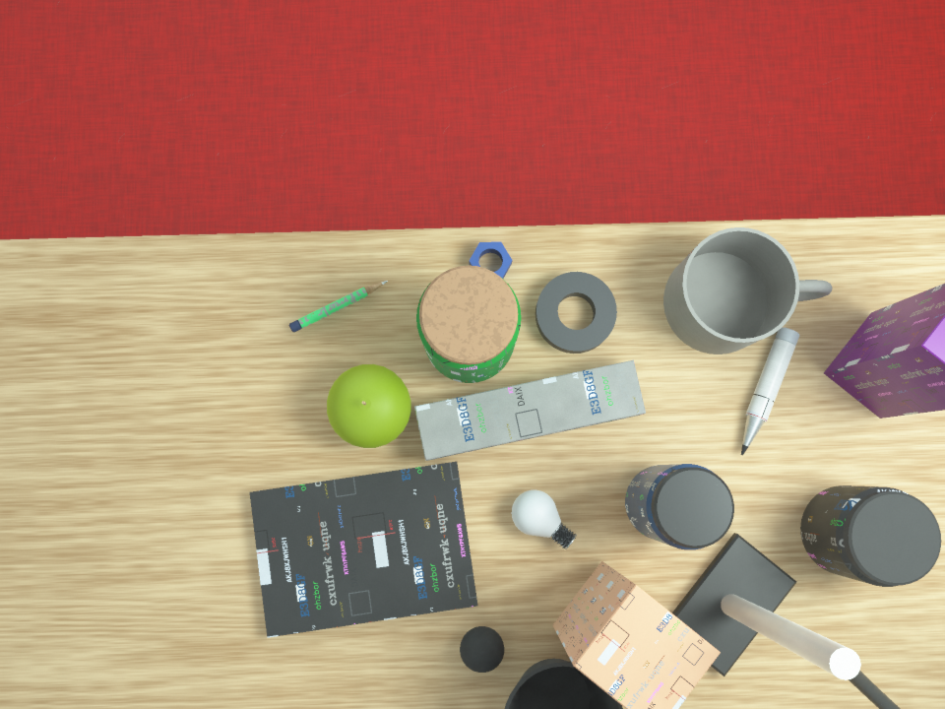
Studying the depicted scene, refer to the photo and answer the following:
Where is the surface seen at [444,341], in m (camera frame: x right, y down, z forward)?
(-0.020, -0.010, 0.738)

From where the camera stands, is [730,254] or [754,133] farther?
[754,133]

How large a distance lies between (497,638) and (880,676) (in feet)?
1.05

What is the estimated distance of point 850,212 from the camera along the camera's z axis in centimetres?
164.9

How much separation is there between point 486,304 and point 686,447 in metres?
0.24

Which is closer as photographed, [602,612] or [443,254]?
[602,612]

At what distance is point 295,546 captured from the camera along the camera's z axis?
847mm

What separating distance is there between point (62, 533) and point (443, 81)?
105.6 cm

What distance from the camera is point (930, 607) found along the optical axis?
0.85m

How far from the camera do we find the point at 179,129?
1667 mm

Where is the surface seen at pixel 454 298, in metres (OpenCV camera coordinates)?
(-0.013, -0.041, 0.741)

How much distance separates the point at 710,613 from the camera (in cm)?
83.7

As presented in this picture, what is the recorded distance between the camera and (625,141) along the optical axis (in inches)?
65.49

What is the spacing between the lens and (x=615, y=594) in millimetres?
711

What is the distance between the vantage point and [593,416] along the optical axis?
83.4cm

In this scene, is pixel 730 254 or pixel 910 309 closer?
pixel 910 309

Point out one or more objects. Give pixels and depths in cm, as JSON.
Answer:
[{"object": "jar", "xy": [871, 535], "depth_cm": 75.0}, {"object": "book", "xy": [362, 549], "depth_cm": 84.6}]

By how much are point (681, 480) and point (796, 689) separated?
24.8 centimetres
